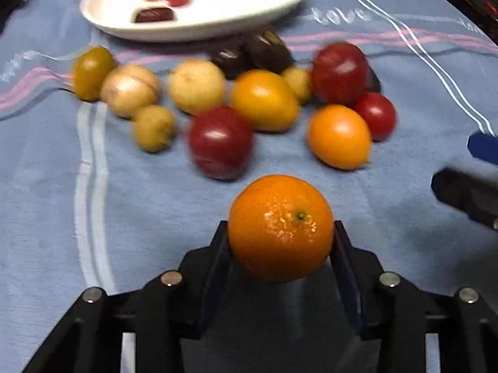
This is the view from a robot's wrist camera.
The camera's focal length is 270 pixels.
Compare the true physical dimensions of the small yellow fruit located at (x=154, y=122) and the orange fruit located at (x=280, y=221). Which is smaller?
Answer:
The small yellow fruit.
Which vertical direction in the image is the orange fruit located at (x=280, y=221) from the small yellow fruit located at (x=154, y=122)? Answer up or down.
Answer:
Down.
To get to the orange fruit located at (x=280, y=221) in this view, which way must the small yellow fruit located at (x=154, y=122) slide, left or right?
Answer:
Right.
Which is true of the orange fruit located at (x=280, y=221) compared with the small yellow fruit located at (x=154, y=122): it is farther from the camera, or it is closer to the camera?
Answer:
Closer.
